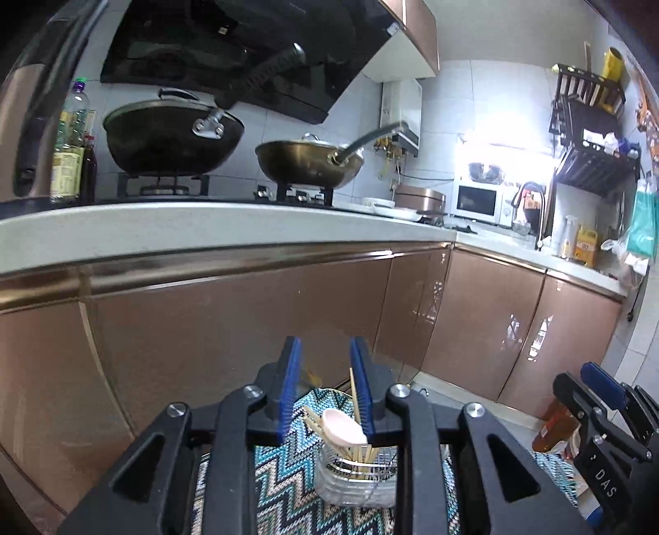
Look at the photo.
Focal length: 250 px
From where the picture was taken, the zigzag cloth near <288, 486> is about 0.25 metres away.
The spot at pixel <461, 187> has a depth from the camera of 1.38 metres.
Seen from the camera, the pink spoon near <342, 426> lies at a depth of 0.21 metres.
